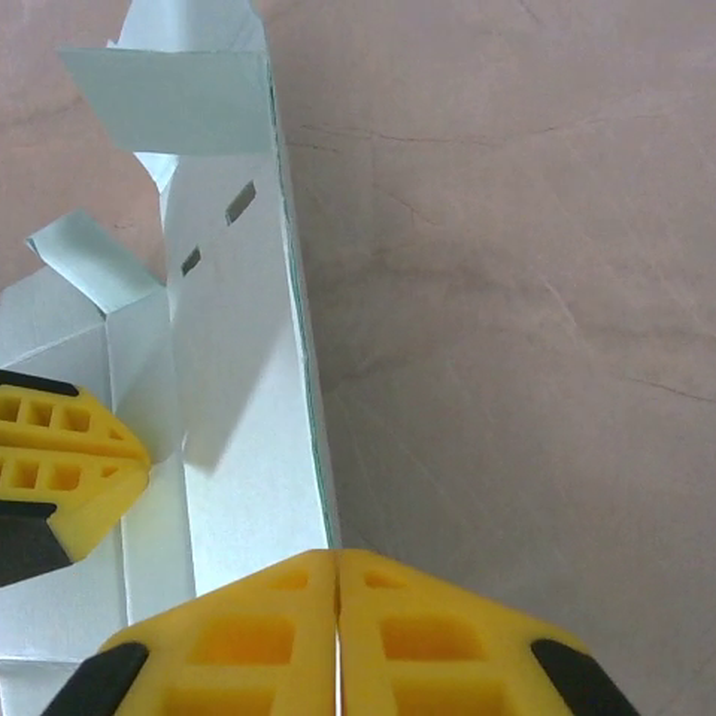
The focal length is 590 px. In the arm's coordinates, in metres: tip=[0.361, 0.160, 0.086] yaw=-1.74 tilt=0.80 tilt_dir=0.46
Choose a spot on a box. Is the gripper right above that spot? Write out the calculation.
Box: at (249, 358)
Going straight down, the gripper lands at: (483, 527)
Offset right in the picture ~ -0.057 m
Offset up in the picture ~ 0.047 m
Picture right, in the arm's axes = (cos(yaw), sin(yaw)) = (cos(-1.74), sin(-1.74)) = (-0.168, -0.986)
Picture up, in the arm's axes = (-sin(yaw), cos(yaw)) = (0.986, -0.168)
Move = offset right * picture right + offset up * picture up = -0.057 * (-0.168, -0.986) + 0.047 * (0.986, -0.168) = (0.056, 0.048) m
Target = tip + move = (0.361, 0.160) + (0.056, 0.048) = (0.417, 0.208) m
Distance to move = sqrt(0.056**2 + 0.048**2) = 0.074 m
Lined up (within 0.02 m)? 0.074 >= 0.02, so no
